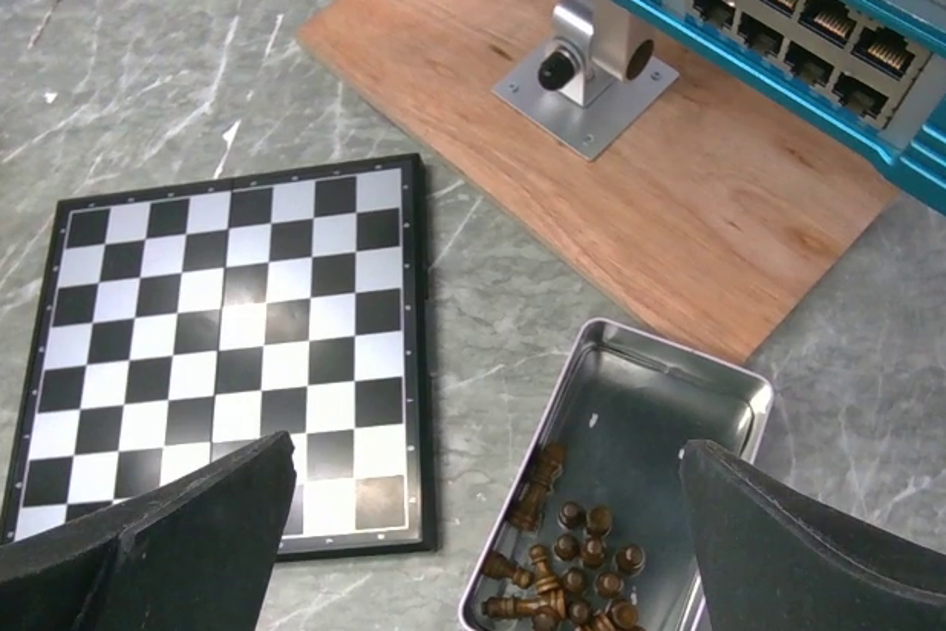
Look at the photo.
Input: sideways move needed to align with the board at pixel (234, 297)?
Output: Left by 187 mm
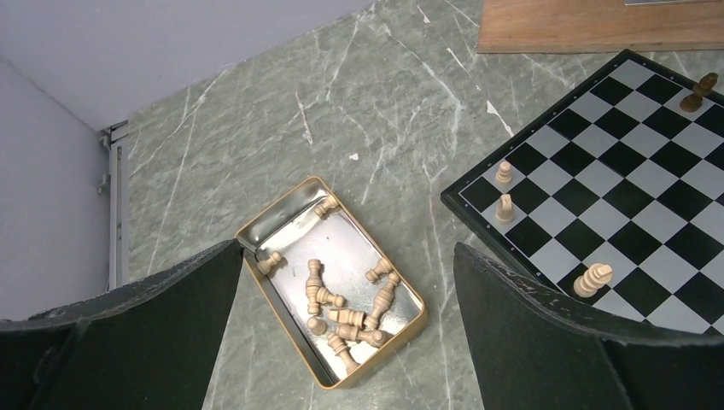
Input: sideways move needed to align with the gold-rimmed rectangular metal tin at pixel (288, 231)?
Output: Left by 82 mm
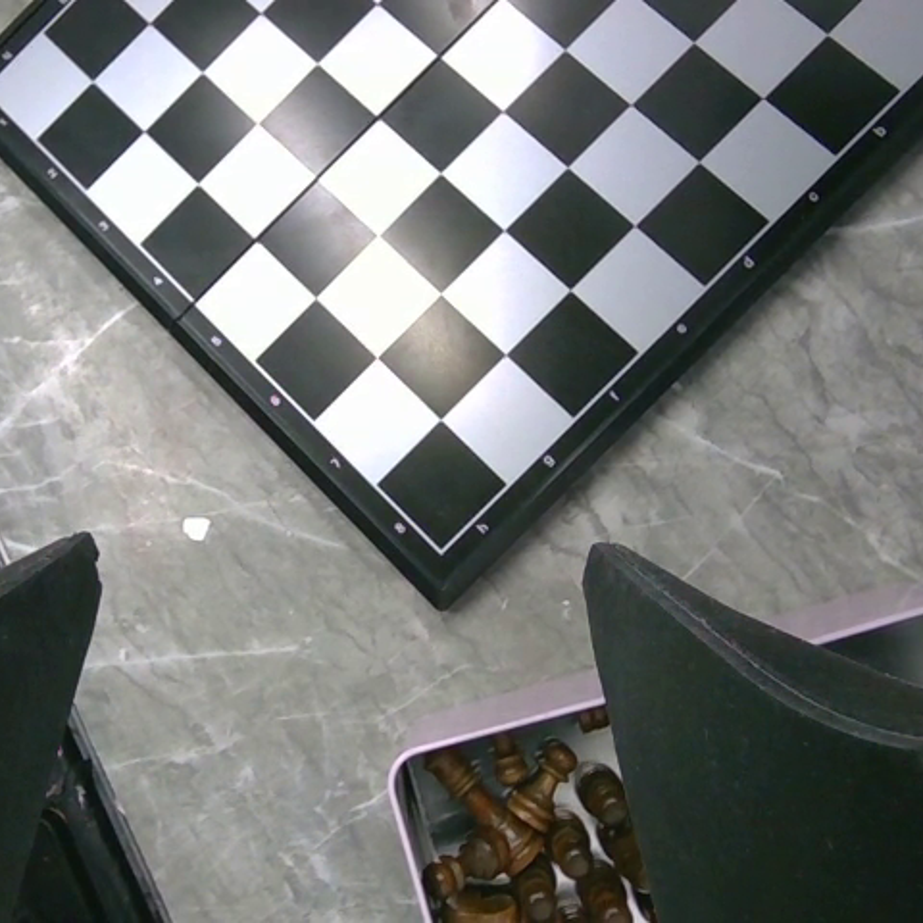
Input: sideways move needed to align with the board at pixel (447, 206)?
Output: Right by 33 mm
